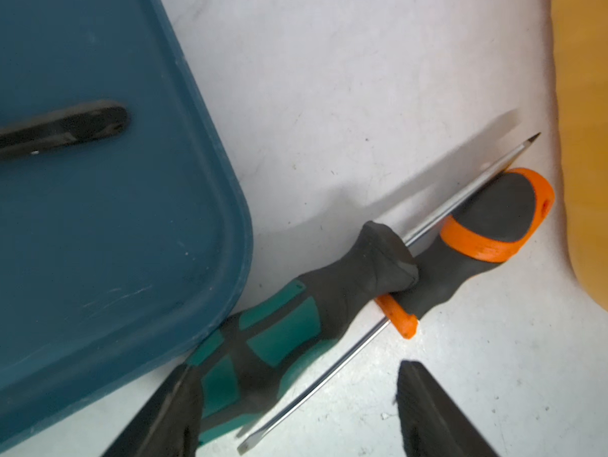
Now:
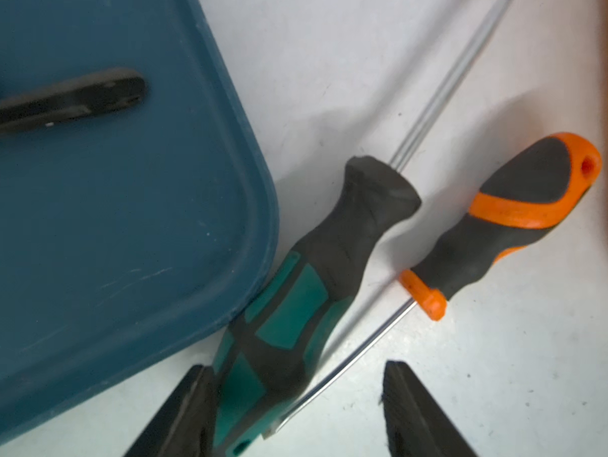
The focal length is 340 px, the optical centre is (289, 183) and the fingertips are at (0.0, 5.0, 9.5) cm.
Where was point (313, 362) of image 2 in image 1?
[287, 385]
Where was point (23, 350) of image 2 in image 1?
[4, 369]
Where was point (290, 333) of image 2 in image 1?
[277, 352]
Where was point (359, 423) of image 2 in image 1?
[333, 434]
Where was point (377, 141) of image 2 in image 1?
[346, 164]
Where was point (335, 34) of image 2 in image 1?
[305, 67]
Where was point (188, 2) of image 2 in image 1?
[167, 41]
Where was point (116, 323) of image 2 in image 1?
[96, 341]
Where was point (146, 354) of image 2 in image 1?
[126, 371]
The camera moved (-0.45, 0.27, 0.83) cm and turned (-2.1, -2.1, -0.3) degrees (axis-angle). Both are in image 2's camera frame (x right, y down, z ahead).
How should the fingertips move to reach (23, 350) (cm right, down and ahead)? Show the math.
Same point in image 1: (4, 369)
Lens distortion: small
Corrected for the turn = (4, 369) rotated by (2.1, 2.1, 0.3) degrees = (29, 347)
Parallax in x = 29 - 23 = 6 px, too small to triangulate
Depth by eye ~ 10.6 cm
Right of the camera ~ -8.3 cm
Down from the camera ~ 4.9 cm
From the fingertips = (right, down, depth) - fingertips = (-8.3, 4.9, 10.6) - (0.0, 5.0, 9.5) = (-8.3, -0.1, 1.1) cm
Would the fingertips close on that exact spot? no
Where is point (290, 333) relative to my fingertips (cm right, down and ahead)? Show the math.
Same point in image 1: (277, 352)
Lens distortion: small
Corrected for the turn = (277, 352) rotated by (2.1, 2.1, 0.3) degrees = (289, 337)
Parallax in y = 337 - 333 = 4 px, too small to triangulate
Depth by eye ~ 9.4 cm
Right of the camera ~ 0.0 cm
Down from the camera ~ 3.9 cm
From the fingertips = (right, down, depth) - fingertips = (0.0, 3.9, 9.4) - (0.0, 5.0, 9.5) = (0.0, -1.1, -0.1) cm
Would the fingertips close on that exact spot? maybe
